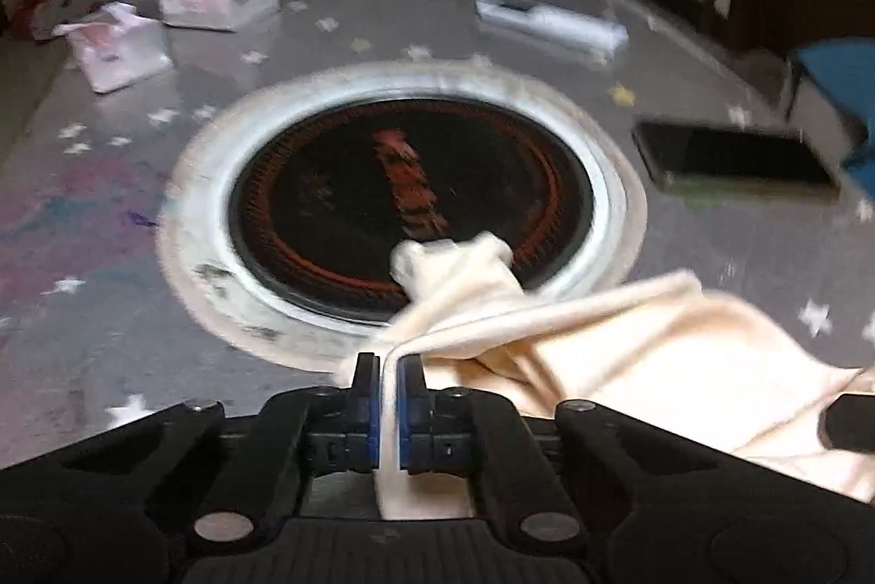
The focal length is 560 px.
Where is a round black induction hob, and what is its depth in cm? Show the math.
Location: (353, 181)
Edge pixels: (233, 242), (581, 165)
Size in pixels = sqrt((581 - 233)**2 + (242 - 165)**2) = 356 px
Real size ~ 23.1 cm
Distance = focal length * real size / size in pixels = 560 * 23.1 / 356 = 36.3 cm
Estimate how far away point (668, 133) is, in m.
0.365
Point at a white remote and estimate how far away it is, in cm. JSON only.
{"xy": [570, 28], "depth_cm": 50.2}
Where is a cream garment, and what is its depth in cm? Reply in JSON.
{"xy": [700, 365], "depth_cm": 18.0}
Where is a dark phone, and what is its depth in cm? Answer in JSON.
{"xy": [683, 158], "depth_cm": 34.1}
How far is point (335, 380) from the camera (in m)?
0.247
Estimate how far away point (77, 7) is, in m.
2.606
